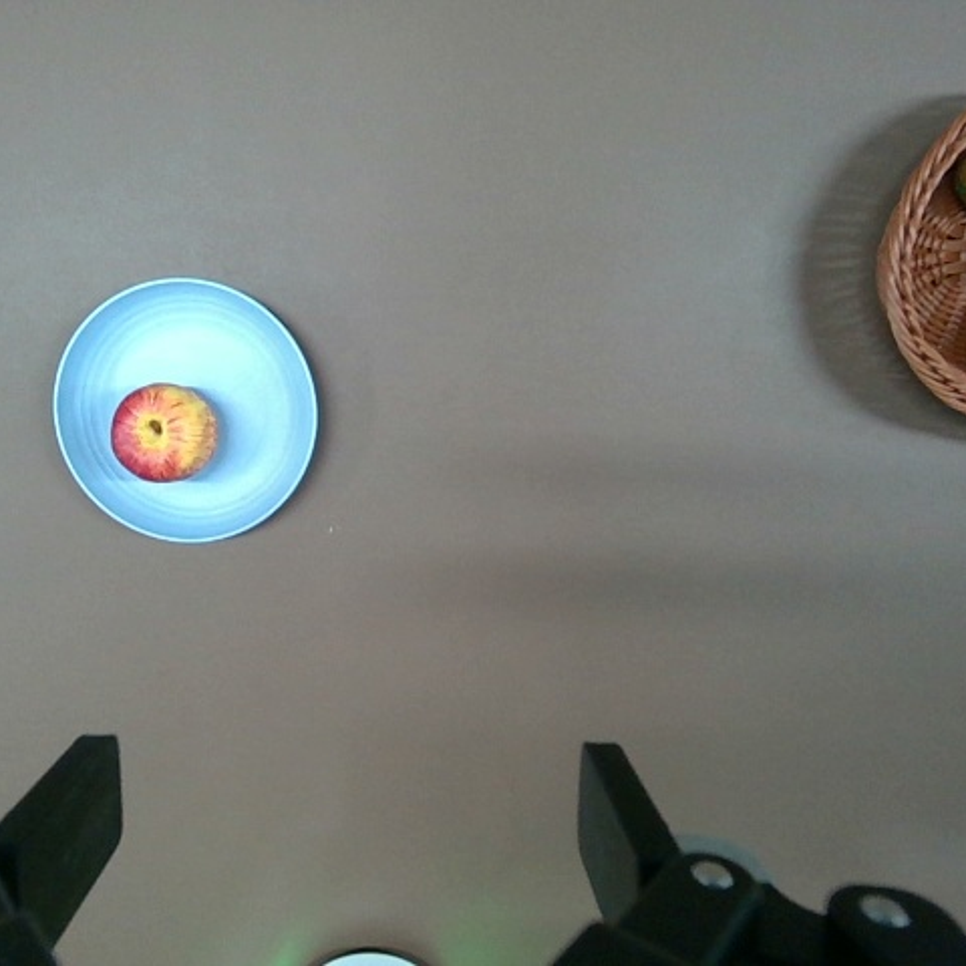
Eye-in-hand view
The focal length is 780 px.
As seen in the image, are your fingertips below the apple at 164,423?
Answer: yes
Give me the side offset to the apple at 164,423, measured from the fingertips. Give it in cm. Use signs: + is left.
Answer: 16
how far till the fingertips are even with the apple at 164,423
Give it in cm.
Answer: 39
